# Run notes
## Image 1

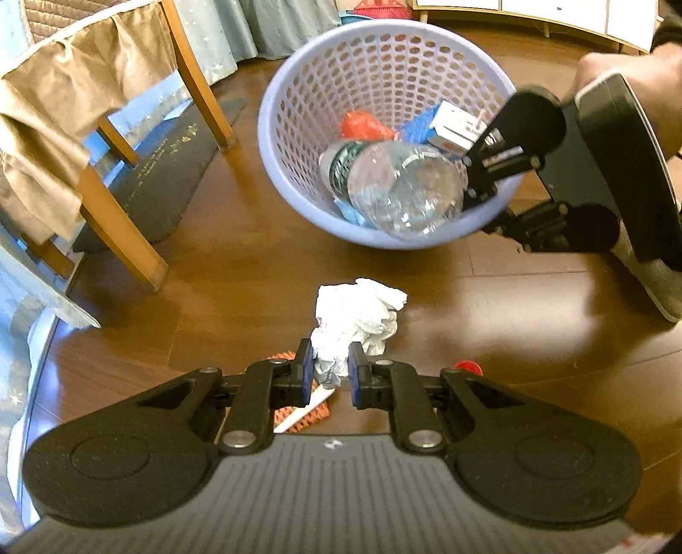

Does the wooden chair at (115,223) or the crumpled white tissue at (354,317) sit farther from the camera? The wooden chair.
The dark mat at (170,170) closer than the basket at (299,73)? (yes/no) No.
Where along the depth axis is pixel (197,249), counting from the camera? Around 503 millimeters.
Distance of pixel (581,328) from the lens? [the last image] Around 301 millimeters.
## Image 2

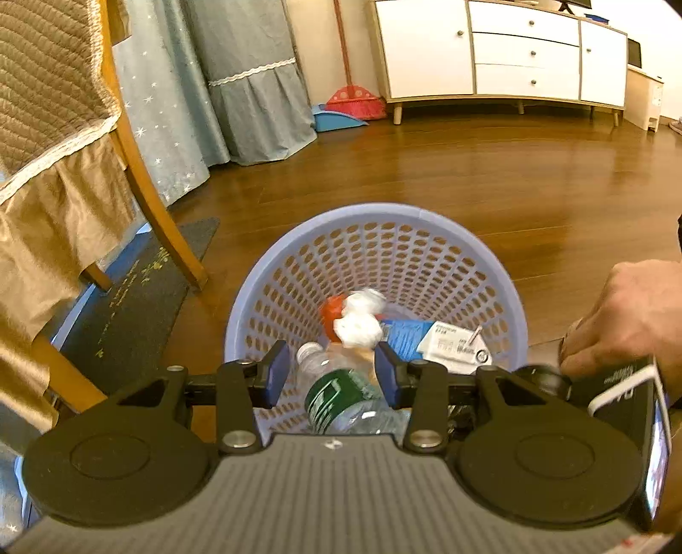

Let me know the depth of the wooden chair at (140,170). Around 465 millimeters.
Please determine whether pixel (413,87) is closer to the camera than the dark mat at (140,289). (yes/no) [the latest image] No.
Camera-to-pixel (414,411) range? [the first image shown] Around 71 millimeters.
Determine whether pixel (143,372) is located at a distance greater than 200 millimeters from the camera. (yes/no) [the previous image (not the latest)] Yes.
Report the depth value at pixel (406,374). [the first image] Around 93 millimeters.
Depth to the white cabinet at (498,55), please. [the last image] Around 997 millimeters.
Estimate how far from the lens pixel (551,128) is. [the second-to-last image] Around 144 millimeters.
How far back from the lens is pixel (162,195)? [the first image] Around 627 millimeters.
